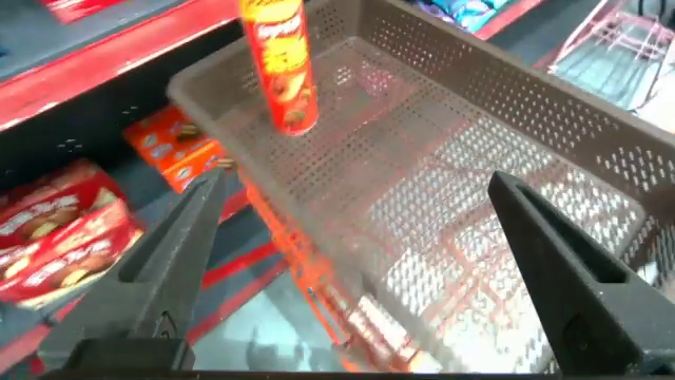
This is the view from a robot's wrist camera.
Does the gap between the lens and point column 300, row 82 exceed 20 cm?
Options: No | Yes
Yes
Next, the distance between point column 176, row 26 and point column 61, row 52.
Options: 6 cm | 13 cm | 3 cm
13 cm
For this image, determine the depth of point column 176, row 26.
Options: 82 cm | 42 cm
42 cm
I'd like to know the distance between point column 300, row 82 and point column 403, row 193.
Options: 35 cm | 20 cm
20 cm
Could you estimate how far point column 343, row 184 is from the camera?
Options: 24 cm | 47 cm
47 cm
